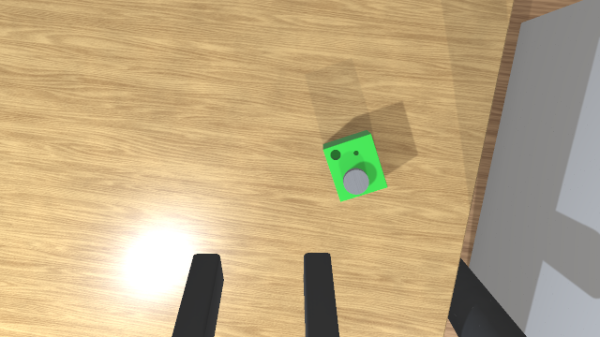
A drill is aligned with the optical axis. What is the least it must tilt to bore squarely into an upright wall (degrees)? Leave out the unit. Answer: 79
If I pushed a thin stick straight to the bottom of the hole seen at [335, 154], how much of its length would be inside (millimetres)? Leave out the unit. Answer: 16
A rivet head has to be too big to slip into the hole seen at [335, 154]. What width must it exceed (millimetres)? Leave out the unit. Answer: 13
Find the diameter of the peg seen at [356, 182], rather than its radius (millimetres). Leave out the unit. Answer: 31
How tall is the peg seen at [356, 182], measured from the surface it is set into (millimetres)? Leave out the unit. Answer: 12
